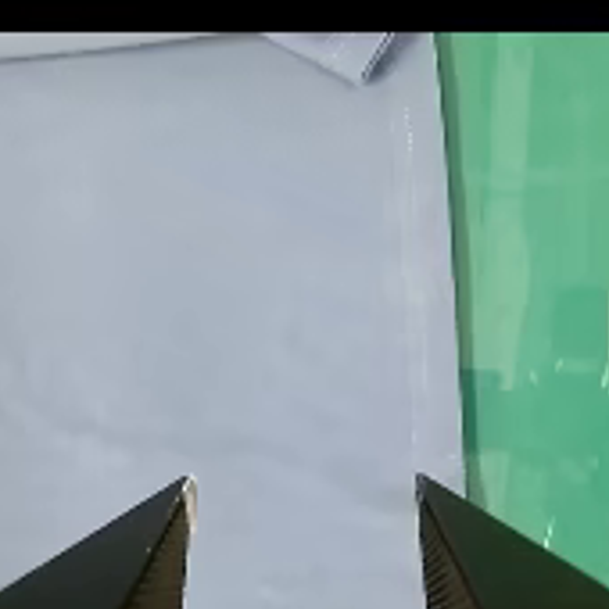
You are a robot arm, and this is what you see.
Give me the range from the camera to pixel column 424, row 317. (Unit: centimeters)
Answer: 33 centimeters.
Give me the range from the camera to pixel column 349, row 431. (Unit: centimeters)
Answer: 34 centimeters.
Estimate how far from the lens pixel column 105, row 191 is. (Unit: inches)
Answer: 15 inches.
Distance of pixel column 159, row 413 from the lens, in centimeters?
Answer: 36 centimeters.
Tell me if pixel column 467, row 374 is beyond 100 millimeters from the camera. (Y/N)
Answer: Y.
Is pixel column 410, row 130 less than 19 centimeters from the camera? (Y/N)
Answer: N.
